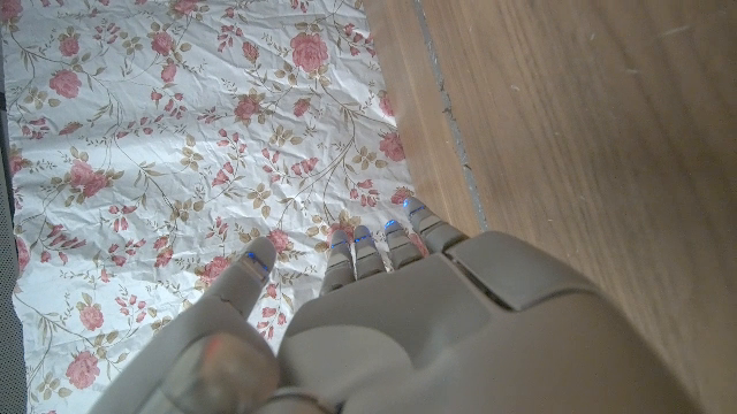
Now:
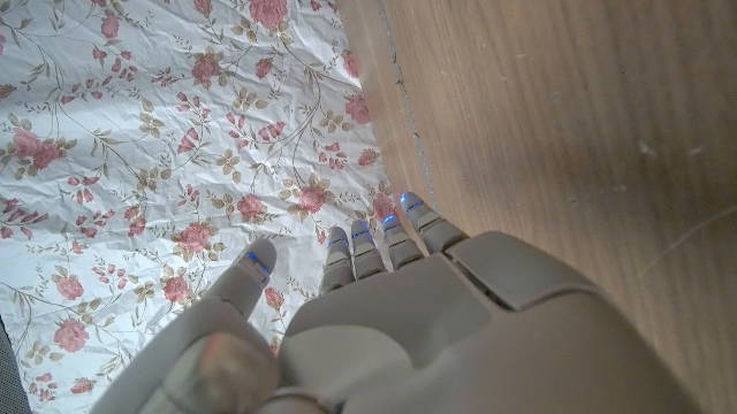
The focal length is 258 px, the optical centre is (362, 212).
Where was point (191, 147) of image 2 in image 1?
[225, 181]
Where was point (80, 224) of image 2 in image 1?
[111, 252]
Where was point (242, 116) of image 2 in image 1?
[277, 152]
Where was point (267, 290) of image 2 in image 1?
hidden
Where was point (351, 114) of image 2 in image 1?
[385, 151]
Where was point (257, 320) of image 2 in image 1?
hidden
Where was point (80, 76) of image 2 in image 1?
[136, 115]
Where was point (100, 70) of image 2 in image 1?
[155, 110]
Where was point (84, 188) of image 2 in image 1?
[122, 216]
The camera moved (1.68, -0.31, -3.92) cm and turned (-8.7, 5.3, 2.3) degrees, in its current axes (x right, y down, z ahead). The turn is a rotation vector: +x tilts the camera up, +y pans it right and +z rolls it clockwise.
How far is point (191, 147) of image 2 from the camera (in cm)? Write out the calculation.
Same point in image 1: (225, 181)
Lens distortion: small
Corrected for the turn = (225, 181) rotated by (8.7, -5.3, -2.3) degrees = (186, 144)
Disparity in x = 186 - 191 = -5 px, too small to triangulate
Depth by eye ≈ 52.9 cm
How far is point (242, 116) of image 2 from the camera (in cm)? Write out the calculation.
Same point in image 1: (277, 152)
Lens distortion: small
Corrected for the turn = (277, 152) rotated by (8.7, -5.3, -2.3) degrees = (241, 110)
Disparity in y = 110 - 116 = -6 px, too small to triangulate
Depth by eye ≈ 52.8 cm
